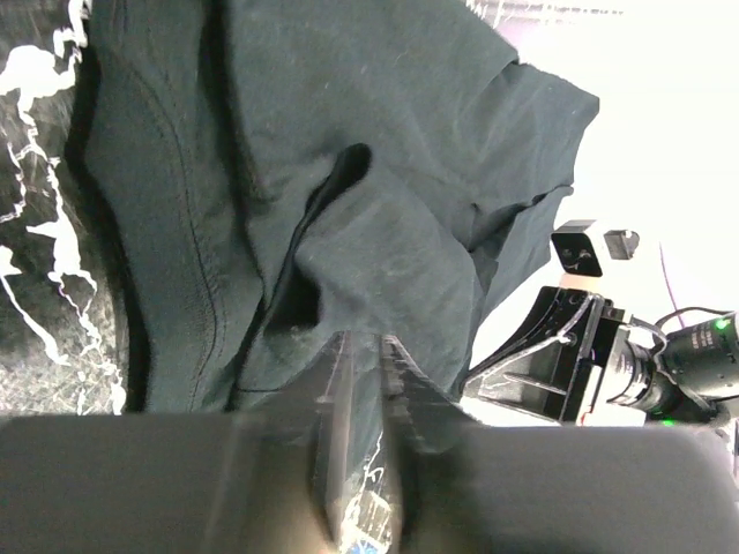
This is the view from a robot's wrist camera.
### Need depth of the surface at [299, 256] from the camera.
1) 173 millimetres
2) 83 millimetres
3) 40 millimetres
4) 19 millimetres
1)

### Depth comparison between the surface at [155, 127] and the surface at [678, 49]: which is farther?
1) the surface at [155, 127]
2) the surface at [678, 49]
2)

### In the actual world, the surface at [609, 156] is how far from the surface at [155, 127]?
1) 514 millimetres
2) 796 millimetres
2)

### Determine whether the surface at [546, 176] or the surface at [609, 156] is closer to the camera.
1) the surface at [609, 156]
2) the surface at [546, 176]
2)

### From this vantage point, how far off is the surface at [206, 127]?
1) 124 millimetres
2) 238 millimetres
1)

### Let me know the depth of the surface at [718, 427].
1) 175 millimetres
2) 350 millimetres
2)

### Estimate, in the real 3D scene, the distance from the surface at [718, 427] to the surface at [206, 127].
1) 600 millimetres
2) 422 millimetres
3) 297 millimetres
2)

